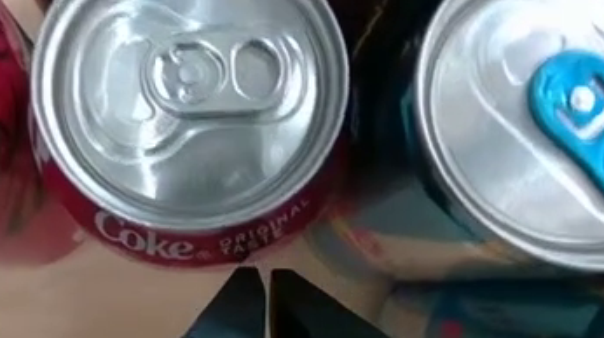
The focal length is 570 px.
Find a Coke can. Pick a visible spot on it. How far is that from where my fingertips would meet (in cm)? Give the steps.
Where the fingertips would meet: pixel (275, 297), depth ≈ 10.9 cm
Coke can: pixel (187, 93), depth ≈ 9.4 cm
Forward = object depth - fingertip depth = 9.4 - 10.9 = -1.5 cm
Right of the fingertips ≈ -1.6 cm
Down from the fingertips ≈ -3.7 cm
Total distance = √(forward² + right² + down²) = √((-1.5)² + (-1.6)² + (-3.7)²) = 4.3 cm
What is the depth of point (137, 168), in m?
0.10
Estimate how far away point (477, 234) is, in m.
0.09
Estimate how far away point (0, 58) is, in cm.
10.7
